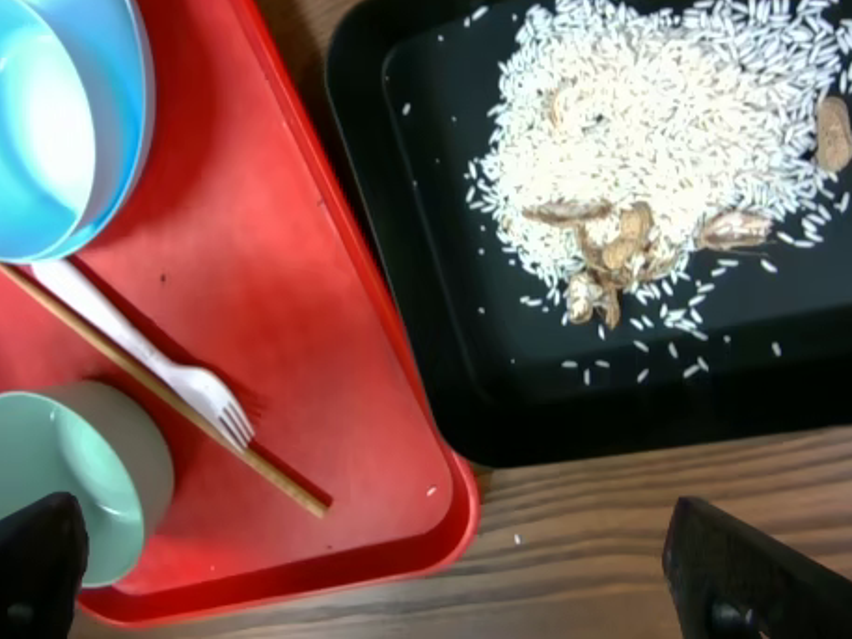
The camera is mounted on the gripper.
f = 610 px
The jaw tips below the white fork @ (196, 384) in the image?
Yes.

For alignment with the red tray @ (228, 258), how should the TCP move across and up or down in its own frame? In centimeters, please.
It's 7.4 cm left and 3.4 cm down.

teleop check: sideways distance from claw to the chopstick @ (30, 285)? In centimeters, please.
Roughly 19.7 cm left for the chopstick @ (30, 285).

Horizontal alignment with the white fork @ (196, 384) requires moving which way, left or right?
Left.

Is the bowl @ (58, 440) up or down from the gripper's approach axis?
You'd move down.

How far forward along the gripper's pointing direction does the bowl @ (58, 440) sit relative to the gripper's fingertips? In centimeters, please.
Roughly 22.8 cm.

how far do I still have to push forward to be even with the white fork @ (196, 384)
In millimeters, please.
The white fork @ (196, 384): 203 mm.

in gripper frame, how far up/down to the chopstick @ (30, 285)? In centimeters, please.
It's 6.2 cm down in the gripper's frame.

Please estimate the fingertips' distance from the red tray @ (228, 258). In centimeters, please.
It measures 22.6 cm.

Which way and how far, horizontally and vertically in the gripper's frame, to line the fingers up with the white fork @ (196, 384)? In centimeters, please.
Go 9.7 cm left and 10.3 cm down.

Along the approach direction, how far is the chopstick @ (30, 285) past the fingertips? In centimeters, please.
24.1 cm or so.

